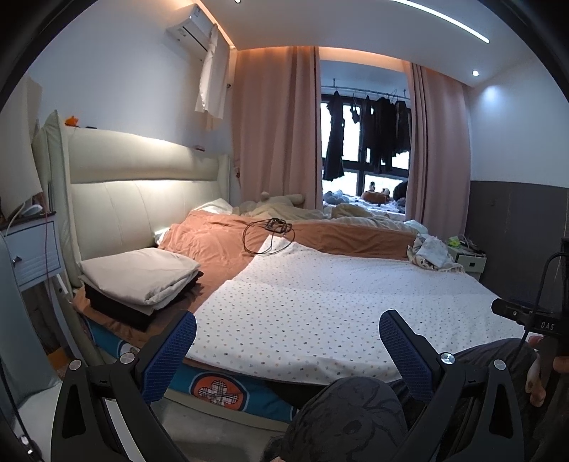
[request] Taking the spot at pixel <180, 288> as the reference, how far behind it is the padded headboard @ <142, 199> in depth? Reply in plain English.
[reply] It's 0.47 m farther away.
[request] the crumpled pale garment @ <432, 252> or the spot at pixel <408, 232> nearer to camera
Reply in plain English.
[reply] I'd say the crumpled pale garment @ <432, 252>.
[request] is the spot at pixel <289, 108> behind the spot at pixel <293, 248> depth-wise
[reply] yes
[request] i need the depth for the spot at pixel <446, 99>
Reply in plain English.
[reply] It's roughly 1.46 m from the lens.
